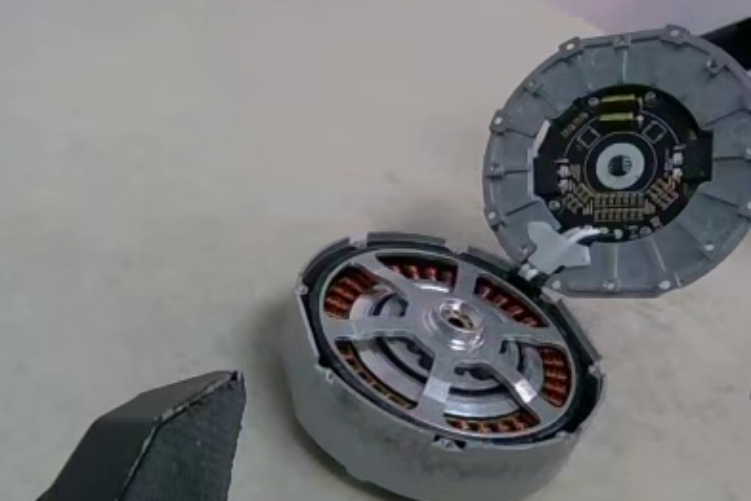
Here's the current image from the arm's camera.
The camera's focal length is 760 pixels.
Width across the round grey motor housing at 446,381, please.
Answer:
0.091 m
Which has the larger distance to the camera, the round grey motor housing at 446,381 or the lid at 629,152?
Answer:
the lid
